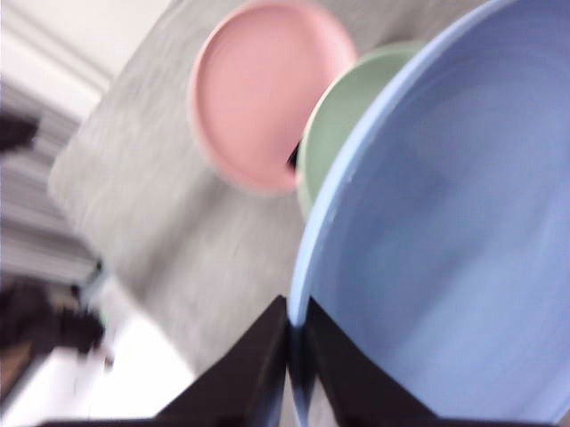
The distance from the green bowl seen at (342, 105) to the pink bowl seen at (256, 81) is 16.0 cm.
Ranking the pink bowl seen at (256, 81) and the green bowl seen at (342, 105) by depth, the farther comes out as the pink bowl.
